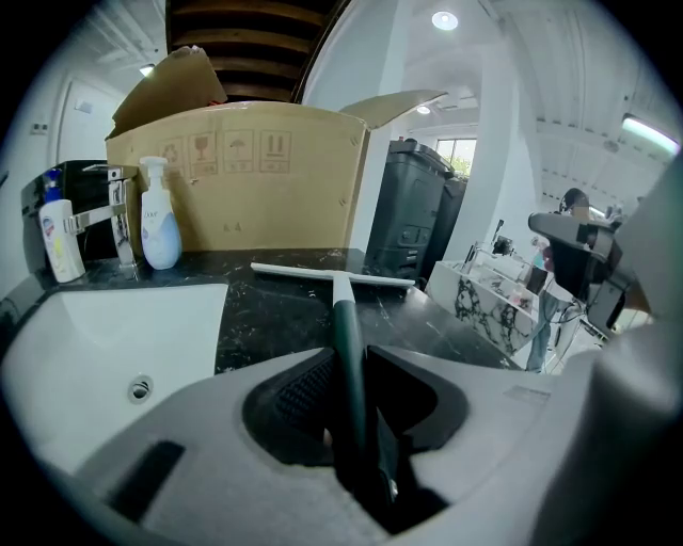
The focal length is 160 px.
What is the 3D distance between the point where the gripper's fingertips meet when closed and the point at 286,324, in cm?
8.0

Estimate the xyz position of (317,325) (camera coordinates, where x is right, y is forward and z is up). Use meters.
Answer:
(-0.029, 0.160, -0.057)

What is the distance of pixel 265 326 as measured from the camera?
0.472 feet

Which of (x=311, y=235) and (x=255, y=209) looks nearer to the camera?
(x=255, y=209)

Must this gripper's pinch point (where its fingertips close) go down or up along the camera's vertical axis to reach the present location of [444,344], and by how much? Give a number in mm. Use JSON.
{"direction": "down", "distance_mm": 26}

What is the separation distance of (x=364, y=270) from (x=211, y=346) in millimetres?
255

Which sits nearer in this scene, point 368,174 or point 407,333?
point 407,333

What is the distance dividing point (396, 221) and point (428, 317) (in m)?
0.745

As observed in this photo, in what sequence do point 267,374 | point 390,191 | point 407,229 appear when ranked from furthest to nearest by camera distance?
1. point 407,229
2. point 390,191
3. point 267,374

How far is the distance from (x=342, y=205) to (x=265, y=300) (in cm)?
24.5

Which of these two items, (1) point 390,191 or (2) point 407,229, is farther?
(2) point 407,229

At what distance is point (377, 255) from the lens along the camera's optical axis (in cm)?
91.7

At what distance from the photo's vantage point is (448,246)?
3.490ft

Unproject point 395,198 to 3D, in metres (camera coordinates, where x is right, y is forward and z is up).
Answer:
(0.261, 0.784, 0.378)

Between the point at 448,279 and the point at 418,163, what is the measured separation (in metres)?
0.611

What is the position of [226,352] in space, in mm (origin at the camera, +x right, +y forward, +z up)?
(-100, 110, -69)

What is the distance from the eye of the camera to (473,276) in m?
0.725

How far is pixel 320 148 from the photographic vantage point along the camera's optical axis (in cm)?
23.9

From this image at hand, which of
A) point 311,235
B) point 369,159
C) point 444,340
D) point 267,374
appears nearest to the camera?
point 267,374

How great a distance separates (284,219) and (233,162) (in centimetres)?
13.5

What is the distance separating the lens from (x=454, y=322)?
0.578 feet

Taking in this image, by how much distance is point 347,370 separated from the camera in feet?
0.315

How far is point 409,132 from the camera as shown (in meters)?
4.632

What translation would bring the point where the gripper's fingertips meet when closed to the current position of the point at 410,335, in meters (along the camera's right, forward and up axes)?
(0.059, 0.045, -0.014)

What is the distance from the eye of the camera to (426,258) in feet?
4.031

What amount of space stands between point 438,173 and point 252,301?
43.78 inches

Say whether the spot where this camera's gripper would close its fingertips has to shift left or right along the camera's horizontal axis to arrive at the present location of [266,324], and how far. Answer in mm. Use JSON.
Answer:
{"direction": "left", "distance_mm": 87}
